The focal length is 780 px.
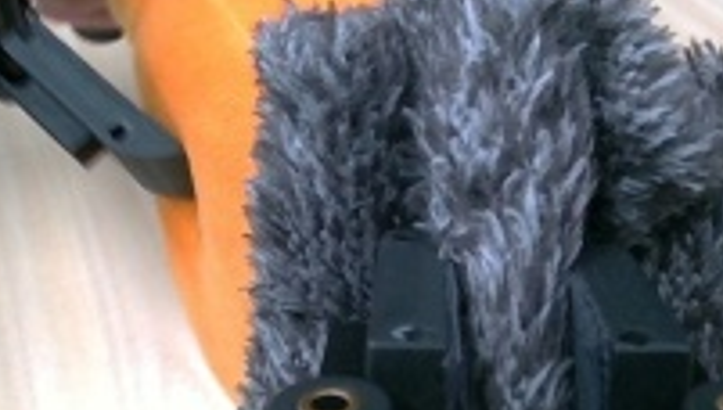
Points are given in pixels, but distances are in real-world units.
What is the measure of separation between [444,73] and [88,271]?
8.75 inches

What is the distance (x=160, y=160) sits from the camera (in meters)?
0.15

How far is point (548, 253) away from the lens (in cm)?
7.9

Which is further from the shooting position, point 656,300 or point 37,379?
point 37,379

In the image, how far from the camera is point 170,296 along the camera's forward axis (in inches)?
10.15

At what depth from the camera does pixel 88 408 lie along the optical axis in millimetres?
238

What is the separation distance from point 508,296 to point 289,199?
0.03 meters

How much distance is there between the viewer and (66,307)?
26.8 centimetres

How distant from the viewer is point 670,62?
0.08 meters

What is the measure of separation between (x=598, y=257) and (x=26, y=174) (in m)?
0.29

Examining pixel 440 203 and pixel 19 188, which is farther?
pixel 19 188

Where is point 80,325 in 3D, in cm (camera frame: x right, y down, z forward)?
(-9.1, 4.0, 26.1)

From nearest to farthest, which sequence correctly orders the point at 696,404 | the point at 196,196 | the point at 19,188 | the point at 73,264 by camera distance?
the point at 696,404 < the point at 196,196 < the point at 73,264 < the point at 19,188

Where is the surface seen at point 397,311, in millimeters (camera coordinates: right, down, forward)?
(4, 10, 76)

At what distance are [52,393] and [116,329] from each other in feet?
0.09

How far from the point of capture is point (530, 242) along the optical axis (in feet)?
0.26

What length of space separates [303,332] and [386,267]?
0.02 meters

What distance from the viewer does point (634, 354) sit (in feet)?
0.22

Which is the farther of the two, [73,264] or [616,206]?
[73,264]

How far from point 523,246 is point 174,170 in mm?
91

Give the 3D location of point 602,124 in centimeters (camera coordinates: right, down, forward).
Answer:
(2.7, -0.9, 8.5)

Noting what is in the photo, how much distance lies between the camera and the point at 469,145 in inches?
3.25

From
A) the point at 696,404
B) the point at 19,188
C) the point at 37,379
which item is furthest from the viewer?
the point at 19,188
